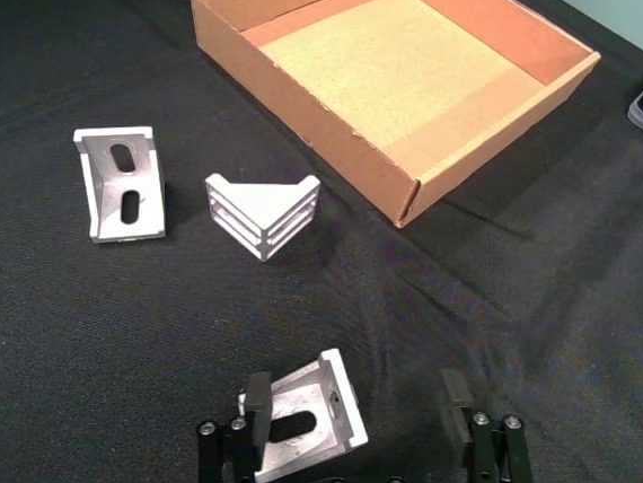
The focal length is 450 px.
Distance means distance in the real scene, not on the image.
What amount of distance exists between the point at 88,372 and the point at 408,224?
6.97 inches

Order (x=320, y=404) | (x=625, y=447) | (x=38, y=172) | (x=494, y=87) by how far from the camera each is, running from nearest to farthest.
(x=320, y=404) → (x=625, y=447) → (x=38, y=172) → (x=494, y=87)

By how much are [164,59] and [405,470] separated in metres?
0.286

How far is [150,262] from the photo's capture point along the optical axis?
0.727 feet

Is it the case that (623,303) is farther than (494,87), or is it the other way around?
(494,87)

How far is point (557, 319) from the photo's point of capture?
238 mm

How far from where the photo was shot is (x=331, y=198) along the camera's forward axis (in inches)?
10.11

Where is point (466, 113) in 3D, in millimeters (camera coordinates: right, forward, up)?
(103, 312, 91)

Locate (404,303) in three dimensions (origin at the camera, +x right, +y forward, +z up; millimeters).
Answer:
(43, 230, -32)

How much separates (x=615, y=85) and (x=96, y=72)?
1.293 feet

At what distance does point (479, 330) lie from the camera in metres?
0.229

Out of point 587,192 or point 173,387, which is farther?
point 587,192

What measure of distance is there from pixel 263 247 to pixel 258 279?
17mm

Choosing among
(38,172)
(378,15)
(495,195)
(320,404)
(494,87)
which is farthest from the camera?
(378,15)

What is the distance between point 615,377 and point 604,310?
0.037 metres

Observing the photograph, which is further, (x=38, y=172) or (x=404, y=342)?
(x=38, y=172)

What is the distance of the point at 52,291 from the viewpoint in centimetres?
20.7

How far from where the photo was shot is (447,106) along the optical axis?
0.312m

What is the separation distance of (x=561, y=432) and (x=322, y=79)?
253 millimetres

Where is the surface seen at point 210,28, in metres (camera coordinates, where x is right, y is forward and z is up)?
(-0.073, 0.286, 0.139)

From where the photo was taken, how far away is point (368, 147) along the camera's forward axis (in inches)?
9.13

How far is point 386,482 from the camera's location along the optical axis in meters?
0.109

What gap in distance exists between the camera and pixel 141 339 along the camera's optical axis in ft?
0.663
